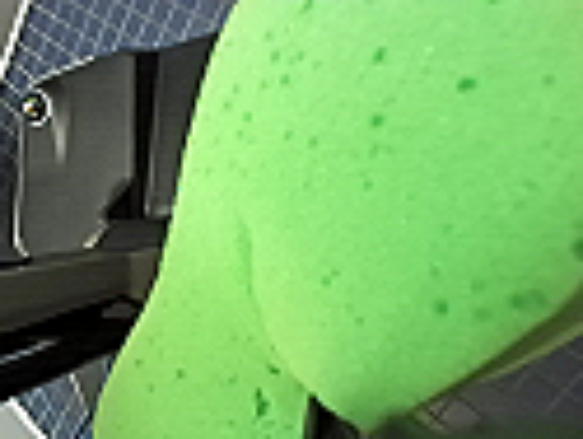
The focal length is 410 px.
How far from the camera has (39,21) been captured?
98.0 cm

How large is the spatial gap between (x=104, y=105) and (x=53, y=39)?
59.3 cm

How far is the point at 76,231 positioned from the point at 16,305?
39.0 cm

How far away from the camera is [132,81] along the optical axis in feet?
1.781

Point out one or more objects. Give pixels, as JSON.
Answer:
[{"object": "sponge", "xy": [403, 212]}]

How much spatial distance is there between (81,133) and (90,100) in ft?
0.158

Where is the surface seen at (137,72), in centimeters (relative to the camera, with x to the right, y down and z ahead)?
(-21.2, -20.2, 54.8)

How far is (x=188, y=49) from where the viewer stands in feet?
1.862

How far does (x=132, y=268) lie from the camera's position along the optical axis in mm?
281

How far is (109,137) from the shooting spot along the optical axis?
1.795 feet

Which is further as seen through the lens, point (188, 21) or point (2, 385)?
point (188, 21)

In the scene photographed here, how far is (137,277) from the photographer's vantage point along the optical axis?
28.5 centimetres

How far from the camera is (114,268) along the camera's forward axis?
265 mm

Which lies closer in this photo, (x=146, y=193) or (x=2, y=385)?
(x=2, y=385)

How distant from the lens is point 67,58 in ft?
3.116

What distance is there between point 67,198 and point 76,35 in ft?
1.908

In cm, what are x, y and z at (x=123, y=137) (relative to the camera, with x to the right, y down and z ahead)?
(-22.7, -11.0, 53.8)
